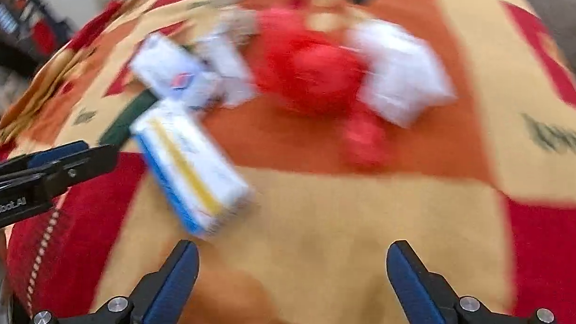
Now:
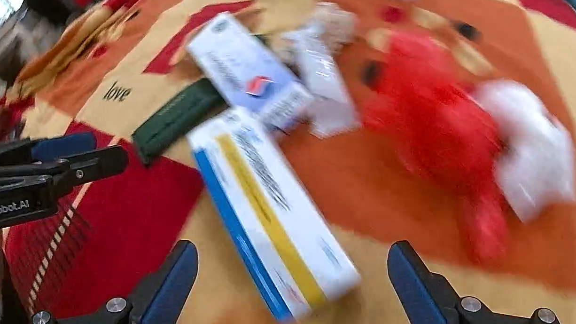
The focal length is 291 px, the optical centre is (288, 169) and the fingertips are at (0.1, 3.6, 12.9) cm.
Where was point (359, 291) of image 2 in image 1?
[261, 209]
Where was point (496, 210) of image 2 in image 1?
[371, 123]
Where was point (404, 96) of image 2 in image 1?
[271, 56]
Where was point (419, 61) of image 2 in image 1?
[281, 27]
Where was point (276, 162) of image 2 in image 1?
[188, 126]
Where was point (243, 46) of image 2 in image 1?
[170, 55]
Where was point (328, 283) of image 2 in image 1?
[223, 195]
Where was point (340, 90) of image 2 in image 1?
[241, 68]
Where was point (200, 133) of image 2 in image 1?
[138, 122]
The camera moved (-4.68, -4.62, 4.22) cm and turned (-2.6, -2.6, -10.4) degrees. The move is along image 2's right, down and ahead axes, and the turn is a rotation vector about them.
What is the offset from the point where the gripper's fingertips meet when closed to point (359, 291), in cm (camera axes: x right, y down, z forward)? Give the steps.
Match in image 1: (261, 209)
Lens distortion: too large to triangulate
Depth ≈ 13.0 cm
Right of the camera ≈ 3.5 cm
Down from the camera ≈ 5.9 cm
Offset = (right, down, depth) − fingertips = (3.5, 5.9, 13.0) − (0.1, 3.6, 12.9) = (3.4, 2.3, 0.1) cm
Between the fingers? no
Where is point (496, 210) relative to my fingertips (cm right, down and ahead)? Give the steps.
Match in image 1: (371, 123)
Lens distortion: too large to triangulate
Depth ≈ 12.0 cm
Right of the camera ≈ 10.7 cm
Down from the camera ≈ 2.1 cm
Offset = (right, down, depth) − fingertips = (10.7, 2.1, 12.0) − (0.1, 3.6, 12.9) = (10.6, -1.5, -0.9) cm
Between the fingers? no
